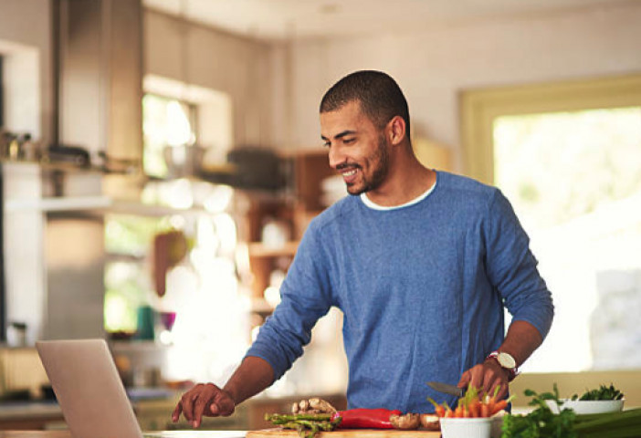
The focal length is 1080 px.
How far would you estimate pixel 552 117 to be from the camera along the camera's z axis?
6.93m

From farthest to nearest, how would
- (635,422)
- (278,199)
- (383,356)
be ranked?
(278,199)
(383,356)
(635,422)

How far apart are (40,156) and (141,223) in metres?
1.61

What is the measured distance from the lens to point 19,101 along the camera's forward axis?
18.5 feet

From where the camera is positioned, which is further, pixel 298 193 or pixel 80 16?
pixel 298 193

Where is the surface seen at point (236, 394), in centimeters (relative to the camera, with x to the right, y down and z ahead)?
(-19, 40, 243)

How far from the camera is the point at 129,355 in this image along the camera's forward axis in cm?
601

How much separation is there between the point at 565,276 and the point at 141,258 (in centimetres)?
262

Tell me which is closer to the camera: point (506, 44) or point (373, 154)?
point (373, 154)

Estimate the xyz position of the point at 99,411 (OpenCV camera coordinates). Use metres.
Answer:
(-0.43, 0.38, 2.10)

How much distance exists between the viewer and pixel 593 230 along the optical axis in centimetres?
671

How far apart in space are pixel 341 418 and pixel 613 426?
633 millimetres

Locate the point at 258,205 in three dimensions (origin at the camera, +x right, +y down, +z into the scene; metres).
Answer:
(-0.41, -0.09, 7.17)

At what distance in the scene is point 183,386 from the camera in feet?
19.8

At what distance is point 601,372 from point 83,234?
10.3ft

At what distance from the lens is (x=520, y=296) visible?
2545 mm

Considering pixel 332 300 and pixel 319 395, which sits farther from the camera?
pixel 319 395

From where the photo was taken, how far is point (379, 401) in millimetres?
2561

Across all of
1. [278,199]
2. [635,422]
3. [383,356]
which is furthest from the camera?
[278,199]

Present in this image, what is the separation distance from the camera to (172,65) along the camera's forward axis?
6.64 meters

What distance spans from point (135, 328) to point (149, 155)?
1063mm

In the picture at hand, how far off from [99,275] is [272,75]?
2.47 metres

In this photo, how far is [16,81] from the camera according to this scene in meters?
5.65
